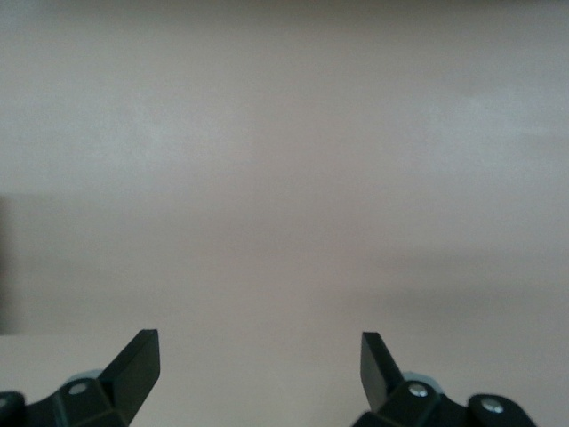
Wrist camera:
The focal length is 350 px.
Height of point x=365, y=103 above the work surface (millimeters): 0
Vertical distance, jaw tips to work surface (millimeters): 432
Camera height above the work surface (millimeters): 588
